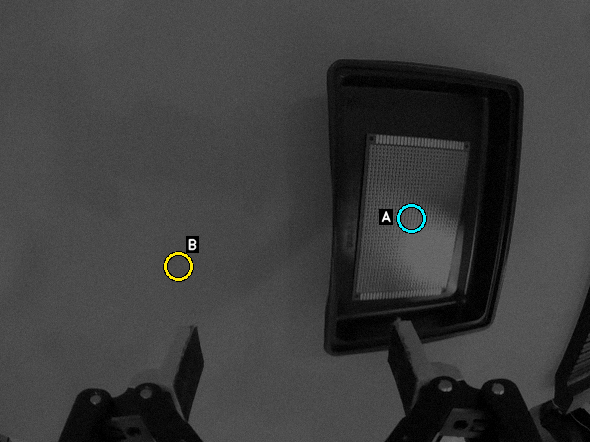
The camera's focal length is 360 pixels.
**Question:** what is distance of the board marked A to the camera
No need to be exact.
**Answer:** 24 cm or so.

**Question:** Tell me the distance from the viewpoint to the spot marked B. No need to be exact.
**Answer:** Looks like 24 cm.

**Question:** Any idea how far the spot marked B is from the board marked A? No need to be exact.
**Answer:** That's roughly 17 cm.

